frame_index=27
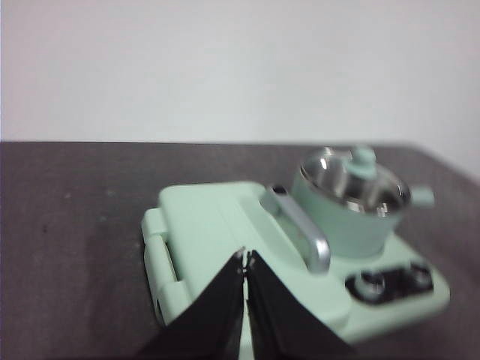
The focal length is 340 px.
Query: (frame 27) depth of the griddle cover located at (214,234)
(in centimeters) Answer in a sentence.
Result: Measured from the camera, the griddle cover located at (214,234) is 40.8cm away.
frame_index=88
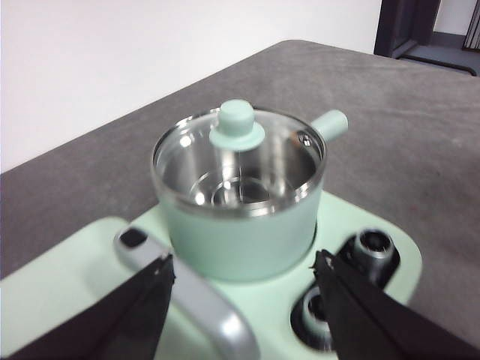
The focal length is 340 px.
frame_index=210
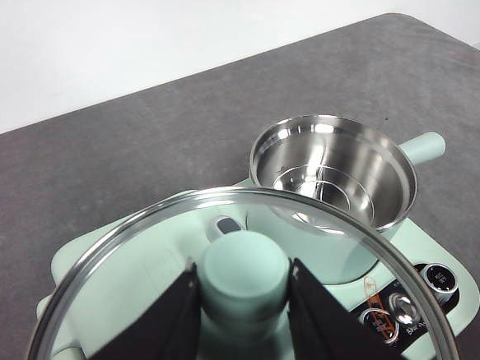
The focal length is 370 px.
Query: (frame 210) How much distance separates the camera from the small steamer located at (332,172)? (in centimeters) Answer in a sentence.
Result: The depth of the small steamer located at (332,172) is 41.9cm.
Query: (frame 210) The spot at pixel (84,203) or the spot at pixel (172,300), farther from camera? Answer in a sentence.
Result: As for the spot at pixel (84,203) and the spot at pixel (172,300), the farther away is the spot at pixel (84,203).
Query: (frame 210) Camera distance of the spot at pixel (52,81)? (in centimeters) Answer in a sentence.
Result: In camera coordinates, the spot at pixel (52,81) has a depth of 57.7cm.
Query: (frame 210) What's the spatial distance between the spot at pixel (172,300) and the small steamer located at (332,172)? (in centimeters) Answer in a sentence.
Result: The straight-line distance between the spot at pixel (172,300) and the small steamer located at (332,172) is 34.9cm.
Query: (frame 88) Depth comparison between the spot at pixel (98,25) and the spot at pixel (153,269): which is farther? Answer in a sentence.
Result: For the spot at pixel (98,25) versus the spot at pixel (153,269), the deeper object is the spot at pixel (98,25).
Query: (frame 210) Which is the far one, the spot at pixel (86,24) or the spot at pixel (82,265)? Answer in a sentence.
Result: Checking the spot at pixel (86,24) against the spot at pixel (82,265), the farther from the camera turns out to be the spot at pixel (86,24).
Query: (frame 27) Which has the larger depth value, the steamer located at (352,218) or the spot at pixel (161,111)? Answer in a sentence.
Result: Of the two, the steamer located at (352,218) and the spot at pixel (161,111), the farther is the spot at pixel (161,111).
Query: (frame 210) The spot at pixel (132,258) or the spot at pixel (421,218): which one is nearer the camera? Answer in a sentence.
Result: Of the spot at pixel (132,258) and the spot at pixel (421,218), the lower depth value goes to the spot at pixel (132,258).
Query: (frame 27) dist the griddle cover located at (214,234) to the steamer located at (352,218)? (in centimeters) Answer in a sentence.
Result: The griddle cover located at (214,234) and the steamer located at (352,218) sit about 17.3cm from each other.
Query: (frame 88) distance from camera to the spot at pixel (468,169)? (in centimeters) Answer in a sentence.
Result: The camera is separated from the spot at pixel (468,169) by 49.9cm.
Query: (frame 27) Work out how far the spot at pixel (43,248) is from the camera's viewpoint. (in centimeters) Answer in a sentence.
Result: The range from the camera to the spot at pixel (43,248) is 45.2cm.
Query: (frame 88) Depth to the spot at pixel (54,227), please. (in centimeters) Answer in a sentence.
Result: From where the picture was taken, the spot at pixel (54,227) is about 45.3cm away.
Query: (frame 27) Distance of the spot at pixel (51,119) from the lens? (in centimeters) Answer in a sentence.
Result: Relative to the camera, the spot at pixel (51,119) sits at a depth of 67.0cm.
